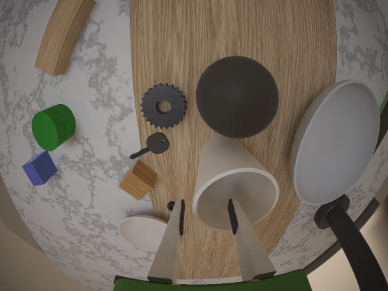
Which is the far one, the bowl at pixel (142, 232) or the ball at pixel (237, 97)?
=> the bowl
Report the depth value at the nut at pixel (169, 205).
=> 8.3in
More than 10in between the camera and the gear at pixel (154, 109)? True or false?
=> false
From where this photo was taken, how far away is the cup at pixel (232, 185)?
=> 6.7in
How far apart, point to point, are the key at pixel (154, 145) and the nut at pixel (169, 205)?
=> 3.5in
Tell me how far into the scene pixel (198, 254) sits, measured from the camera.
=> 11.2in
